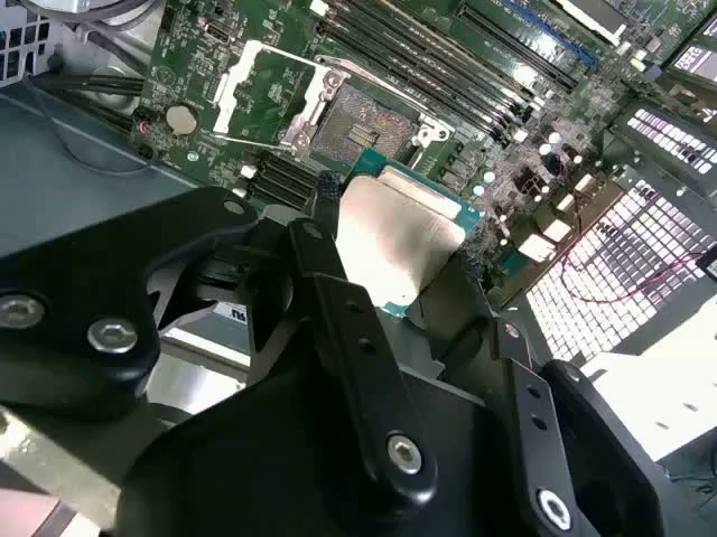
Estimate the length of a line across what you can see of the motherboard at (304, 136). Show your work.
Physical size ≈ 32.7 cm
Opposite edges: (132, 136), (603, 136)
Apparent size = 603 - 132 = 471 px
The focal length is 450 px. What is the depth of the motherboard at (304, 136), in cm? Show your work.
Distance from the camera = focal length × physical size / apparent size = 450 × 32.7 / 471 = 31.2 cm
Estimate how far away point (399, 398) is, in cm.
7.1
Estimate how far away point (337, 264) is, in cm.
10.3
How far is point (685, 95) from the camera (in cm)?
22.7
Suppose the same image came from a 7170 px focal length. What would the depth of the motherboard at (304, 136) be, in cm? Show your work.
Distance from the camera = focal length × physical size / apparent size = 7170 × 32.7 / 471 = 497.8 cm
